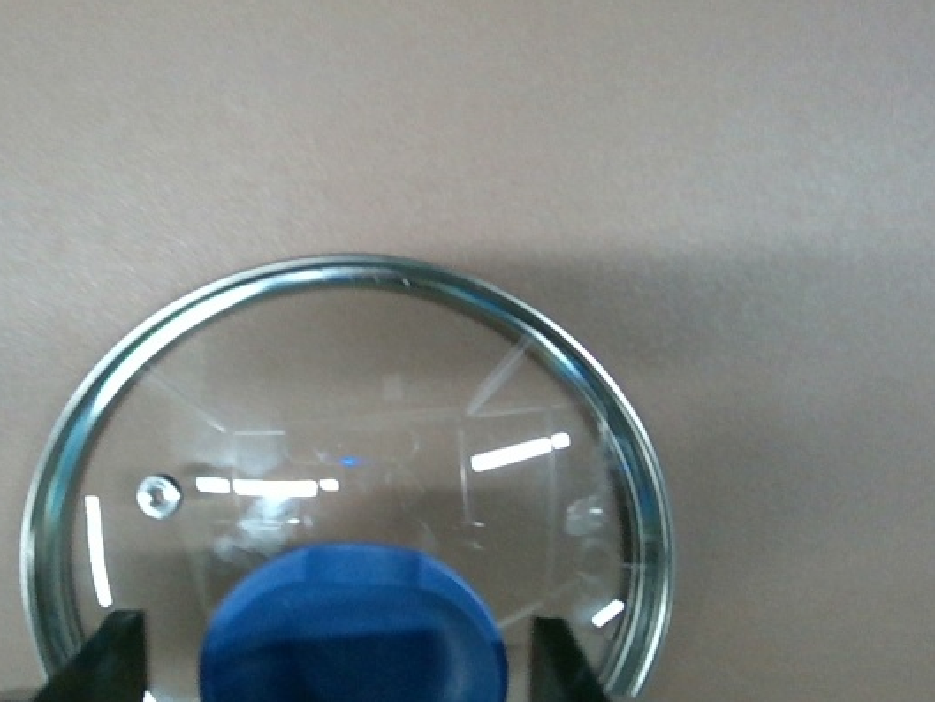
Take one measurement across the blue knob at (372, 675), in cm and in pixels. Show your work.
Real size: about 6.0 cm
Endpoints: (200, 668), (505, 682)
Apparent size = sqrt((505 - 200)^2 + (682 - 668)^2) = 305 px
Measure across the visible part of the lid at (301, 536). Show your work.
Real size: about 17.4 cm
Endpoints: (25, 536), (668, 536)
Apparent size = 668 - 25 = 643 px
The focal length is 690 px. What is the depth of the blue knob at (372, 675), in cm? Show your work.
Depth = focal length * real size / apparent size = 690 * 6.0 / 305 = 13.6 cm
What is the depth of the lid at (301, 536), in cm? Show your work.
Depth = focal length * real size / apparent size = 690 * 17.4 / 643 = 18.7 cm
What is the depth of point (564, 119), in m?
0.174
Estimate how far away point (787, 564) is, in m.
0.194
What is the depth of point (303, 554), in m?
0.128
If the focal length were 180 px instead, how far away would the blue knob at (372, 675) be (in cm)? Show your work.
Depth = focal length * real size / apparent size = 180 * 6.0 / 305 = 3.5 cm
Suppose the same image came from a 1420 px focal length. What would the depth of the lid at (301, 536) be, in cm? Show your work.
Depth = focal length * real size / apparent size = 1420 * 17.4 / 643 = 38.4 cm
